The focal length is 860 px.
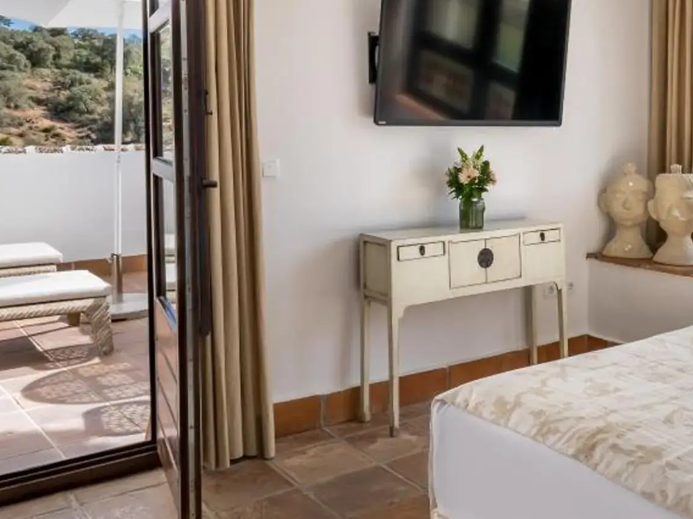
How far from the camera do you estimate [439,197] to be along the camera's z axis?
4.10 m

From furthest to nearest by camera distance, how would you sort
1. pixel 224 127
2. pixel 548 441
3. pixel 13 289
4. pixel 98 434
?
1. pixel 13 289
2. pixel 98 434
3. pixel 224 127
4. pixel 548 441

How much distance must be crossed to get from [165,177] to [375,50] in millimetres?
1129

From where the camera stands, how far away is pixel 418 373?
416 centimetres

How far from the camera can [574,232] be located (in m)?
4.53

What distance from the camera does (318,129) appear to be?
3.73 metres

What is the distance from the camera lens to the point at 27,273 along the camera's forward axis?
590 centimetres

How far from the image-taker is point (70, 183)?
7.02 metres

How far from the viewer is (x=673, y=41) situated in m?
4.34

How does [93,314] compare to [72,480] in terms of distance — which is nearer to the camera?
[72,480]

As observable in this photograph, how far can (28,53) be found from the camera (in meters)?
7.25

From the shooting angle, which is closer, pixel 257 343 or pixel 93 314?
pixel 257 343

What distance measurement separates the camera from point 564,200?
4.43 meters

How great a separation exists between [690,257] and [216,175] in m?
2.39

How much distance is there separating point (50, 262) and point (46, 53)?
2143mm

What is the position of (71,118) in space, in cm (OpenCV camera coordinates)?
(-210, -115, 733)

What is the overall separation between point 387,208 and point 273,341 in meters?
0.77

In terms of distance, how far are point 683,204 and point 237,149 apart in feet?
7.30

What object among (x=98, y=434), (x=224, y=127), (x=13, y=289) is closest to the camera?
(x=224, y=127)

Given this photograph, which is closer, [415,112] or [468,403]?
[468,403]

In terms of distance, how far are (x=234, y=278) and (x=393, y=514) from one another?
3.47ft

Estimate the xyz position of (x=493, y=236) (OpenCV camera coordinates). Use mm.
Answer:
(667, -106, 3832)

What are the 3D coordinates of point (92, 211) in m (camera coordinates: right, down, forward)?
(-1.85, -0.40, 7.08)
